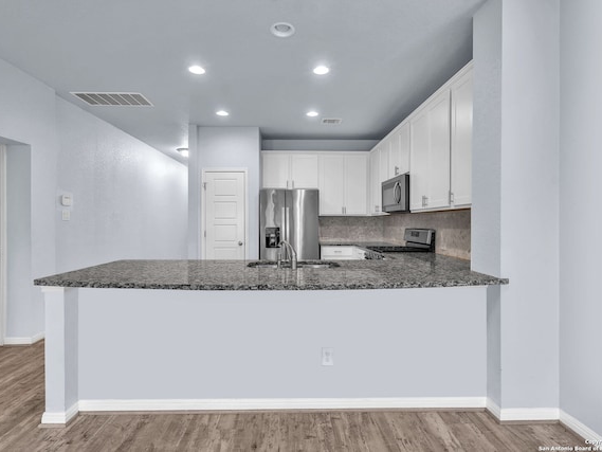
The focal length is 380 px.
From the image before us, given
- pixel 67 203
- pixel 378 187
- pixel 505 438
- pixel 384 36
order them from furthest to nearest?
1. pixel 378 187
2. pixel 67 203
3. pixel 384 36
4. pixel 505 438

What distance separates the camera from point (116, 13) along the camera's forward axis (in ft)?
7.93

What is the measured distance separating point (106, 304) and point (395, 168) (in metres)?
3.21

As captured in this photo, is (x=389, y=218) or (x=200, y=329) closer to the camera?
(x=200, y=329)

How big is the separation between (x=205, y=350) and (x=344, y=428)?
937mm

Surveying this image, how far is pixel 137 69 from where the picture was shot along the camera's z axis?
10.7 feet

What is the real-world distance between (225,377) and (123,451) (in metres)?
0.65

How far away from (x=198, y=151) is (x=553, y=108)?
4068 mm

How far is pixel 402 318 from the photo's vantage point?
241 centimetres

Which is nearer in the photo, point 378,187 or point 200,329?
point 200,329

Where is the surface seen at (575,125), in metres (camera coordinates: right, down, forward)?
(1.50, -0.55, 2.12)

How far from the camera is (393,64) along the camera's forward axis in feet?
10.5

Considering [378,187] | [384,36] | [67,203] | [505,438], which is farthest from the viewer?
[378,187]

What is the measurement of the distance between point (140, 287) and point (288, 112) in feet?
10.2

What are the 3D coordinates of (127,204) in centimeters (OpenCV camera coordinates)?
(-266, -32, 576)

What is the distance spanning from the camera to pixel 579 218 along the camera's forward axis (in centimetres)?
209

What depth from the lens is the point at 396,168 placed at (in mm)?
4261

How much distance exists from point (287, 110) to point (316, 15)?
6.48 ft

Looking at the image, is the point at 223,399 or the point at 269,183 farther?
the point at 269,183

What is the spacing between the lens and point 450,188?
289 centimetres

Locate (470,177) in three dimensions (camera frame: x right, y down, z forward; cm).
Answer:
(113, -33, 258)

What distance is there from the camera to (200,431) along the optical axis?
2132mm

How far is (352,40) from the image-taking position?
2806 mm
